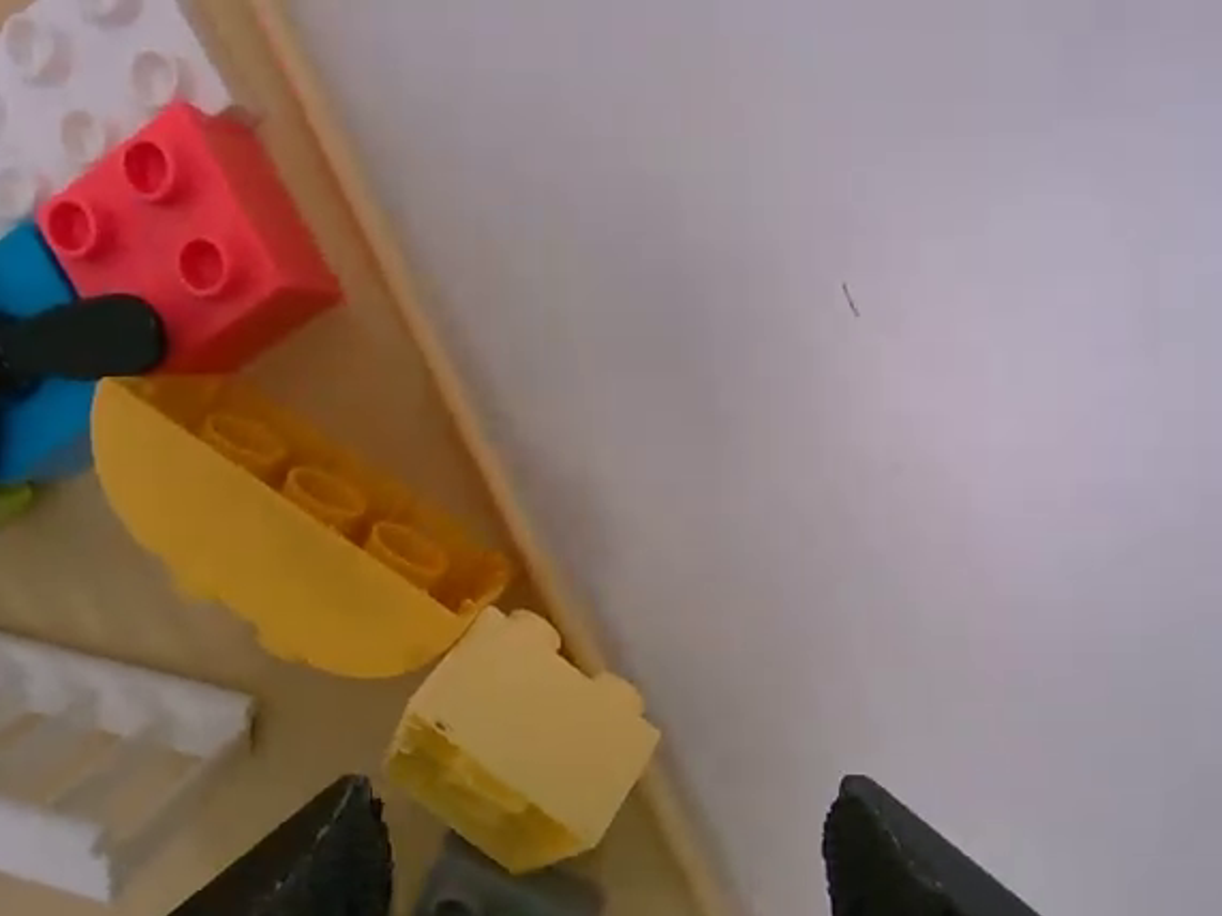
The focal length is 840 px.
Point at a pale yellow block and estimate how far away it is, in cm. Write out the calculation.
Pixel: (531, 739)
Edge pixels: (431, 674), (616, 813)
Size in the image = sqrt((616 - 431)**2 + (813 - 674)**2) = 231 px
Real size ~ 3.3 cm
Depth = focal length * real size / size in the image = 840 * 3.3 / 231 = 12.0 cm
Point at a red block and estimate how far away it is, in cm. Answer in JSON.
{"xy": [195, 238], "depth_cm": 12.3}
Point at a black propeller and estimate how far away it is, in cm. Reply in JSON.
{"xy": [54, 345], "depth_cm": 12.7}
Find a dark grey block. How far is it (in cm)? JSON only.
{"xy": [508, 910], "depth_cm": 14.2}
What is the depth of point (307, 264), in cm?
13.6
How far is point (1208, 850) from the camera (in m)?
0.137
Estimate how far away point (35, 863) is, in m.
0.129
